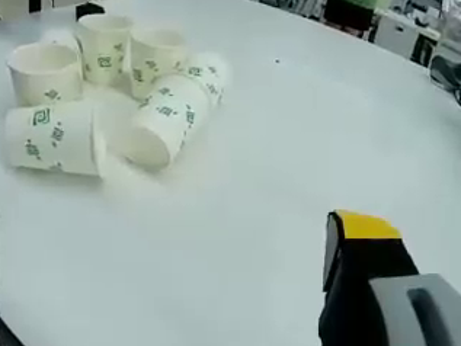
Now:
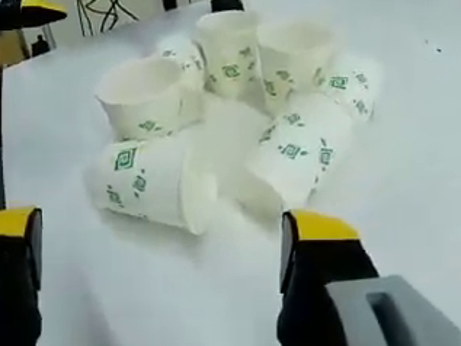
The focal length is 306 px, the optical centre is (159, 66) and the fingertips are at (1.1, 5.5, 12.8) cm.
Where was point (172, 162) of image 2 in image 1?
[82, 118]
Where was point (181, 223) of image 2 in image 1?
[92, 168]
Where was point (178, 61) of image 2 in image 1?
[70, 47]
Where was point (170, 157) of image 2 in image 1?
[80, 115]
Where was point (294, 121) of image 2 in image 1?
[165, 92]
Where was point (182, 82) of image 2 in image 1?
[75, 63]
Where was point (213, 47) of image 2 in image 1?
[91, 41]
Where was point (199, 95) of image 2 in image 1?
[80, 78]
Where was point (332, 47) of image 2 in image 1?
[190, 46]
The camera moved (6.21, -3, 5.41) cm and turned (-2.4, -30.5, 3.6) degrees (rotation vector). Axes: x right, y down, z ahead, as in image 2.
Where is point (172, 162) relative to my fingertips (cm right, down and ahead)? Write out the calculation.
Same point in image 1: (82, 118)
Lens distortion: small
Without the rotation = (82, 118) rotated by (2.4, 30.5, -3.6) degrees = (252, 105)
Shift in x = 252 − 172 = 80 px
Pixels from centre = 252 − 159 = 93 px
Depth = (focal length × move right − pixels from centre × move ahead) / shift = (306 × 6.21 − 93 × 5.41) / 80 = (1900.26 − 503.13) / 80 = 1397.13 / 80 = 17.5 cm
Right of the camera ≈ 0.8 cm
Down from the camera ≈ 5.7 cm
Offset = (right, down, depth) − fingertips = (0.8, 5.7, 17.5) − (1.1, 5.5, 12.8) = (-0.3, 0.2, 4.7) cm
Would the fingertips close on that exact spot? no
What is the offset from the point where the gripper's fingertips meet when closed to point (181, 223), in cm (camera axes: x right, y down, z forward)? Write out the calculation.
Same point in image 1: (92, 168)
Lens distortion: too large to triangulate
Depth ≈ 17.7 cm
Right of the camera ≈ 1.3 cm
Down from the camera ≈ 10.0 cm
Offset = (right, down, depth) − fingertips = (1.3, 10.0, 17.7) − (1.1, 5.5, 12.8) = (0.2, 4.5, 4.9) cm
Would the fingertips close on that exact spot? no
